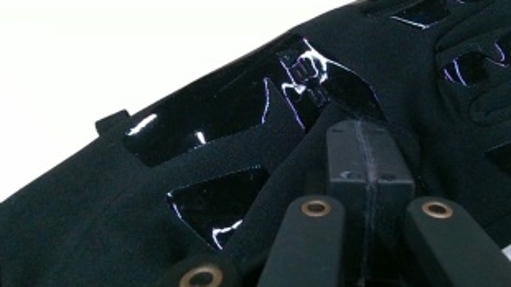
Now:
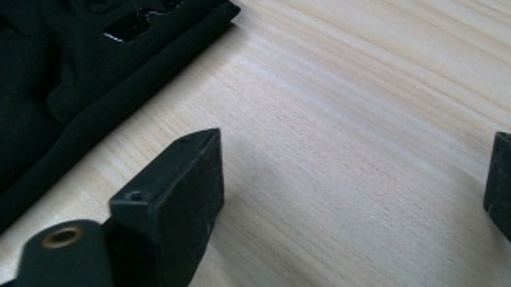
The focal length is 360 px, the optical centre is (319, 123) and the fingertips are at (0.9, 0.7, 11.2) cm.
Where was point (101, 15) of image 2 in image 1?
[482, 128]
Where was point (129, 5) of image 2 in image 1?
out of view
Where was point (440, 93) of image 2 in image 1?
out of view
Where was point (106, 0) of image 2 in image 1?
[485, 107]
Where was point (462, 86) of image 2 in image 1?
out of view
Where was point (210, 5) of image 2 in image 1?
out of view
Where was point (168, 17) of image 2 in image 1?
out of view
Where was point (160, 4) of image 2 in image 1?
out of view
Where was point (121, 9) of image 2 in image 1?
[505, 127]
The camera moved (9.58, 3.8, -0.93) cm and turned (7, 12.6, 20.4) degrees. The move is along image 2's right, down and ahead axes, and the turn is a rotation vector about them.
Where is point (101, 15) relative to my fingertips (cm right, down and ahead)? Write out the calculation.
Same point in image 1: (482, 128)
Lens distortion: small
With the camera's turn undone = (482, 128) rotated by (-7, -12.6, -20.4) degrees = (395, 130)
Shift in x = 395 - 101 = 294 px
Pixels from centre = 395 - 319 = 76 px
Depth = (focal length * move right - pixels from centre * move ahead) / shift = (360 * 9.58 - 76 * (-0.93)) / 294 = (3448.8 - (-70.68)) / 294 = 3519.48 / 294 = 12.0 cm
Right of the camera = (x - centre x) * depth / focal length = (101 - 319) * 12.0 / 360 = -7.3 cm
Down from the camera = (y - centre y) * depth / focal length = (15 - 123) * 12.0 / 360 = -3.6 cm
From the fingertips = (right, down, depth) - fingertips = (-7.3, -3.6, 12.0) - (0.9, 0.7, 11.2) = (-8.2, -4.3, 0.8) cm
Between the fingers? no
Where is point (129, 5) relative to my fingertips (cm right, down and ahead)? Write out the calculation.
Same point in image 1: out of view, so can't triangulate
Depth by eye ≈ 11.9 cm
Right of the camera = (x - centre x) * depth / focal length = (129 - 319) * 11.9 / 360 = -6.3 cm
Down from the camera = (y - centre y) * depth / focal length = (5 - 123) * 11.9 / 360 = -3.9 cm
From the fingertips = (right, down, depth) - fingertips = (-6.3, -3.9, 11.9) - (0.9, 0.7, 11.2) = (-7.2, -4.6, 0.7) cm
Between the fingers? no
